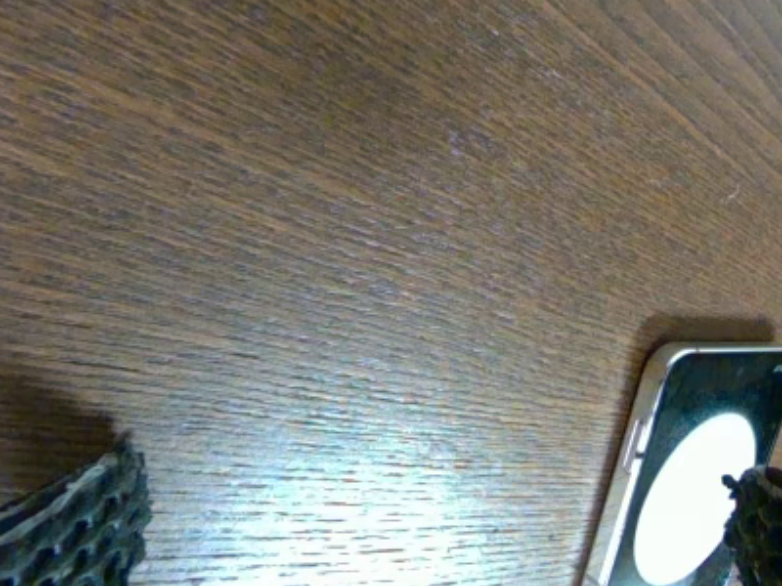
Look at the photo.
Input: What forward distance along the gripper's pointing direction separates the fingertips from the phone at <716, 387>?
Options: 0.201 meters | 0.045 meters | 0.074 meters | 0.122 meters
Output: 0.074 meters
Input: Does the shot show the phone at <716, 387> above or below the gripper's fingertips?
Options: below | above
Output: above
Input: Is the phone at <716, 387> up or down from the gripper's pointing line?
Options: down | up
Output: down
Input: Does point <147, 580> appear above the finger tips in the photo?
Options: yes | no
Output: no
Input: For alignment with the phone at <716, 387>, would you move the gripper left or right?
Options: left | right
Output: right
